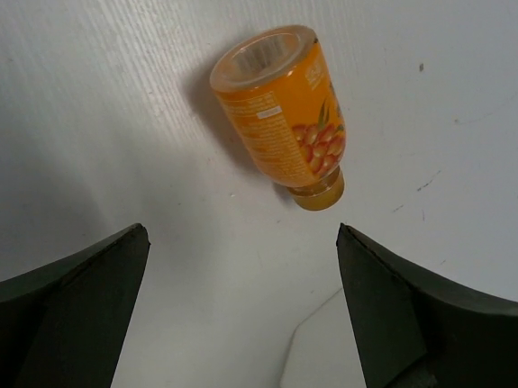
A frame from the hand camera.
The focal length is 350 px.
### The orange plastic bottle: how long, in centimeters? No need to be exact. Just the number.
12

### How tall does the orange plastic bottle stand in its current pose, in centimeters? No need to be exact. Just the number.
7

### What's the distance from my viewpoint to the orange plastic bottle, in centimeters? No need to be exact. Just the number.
17

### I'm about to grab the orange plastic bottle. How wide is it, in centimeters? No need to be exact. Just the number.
6

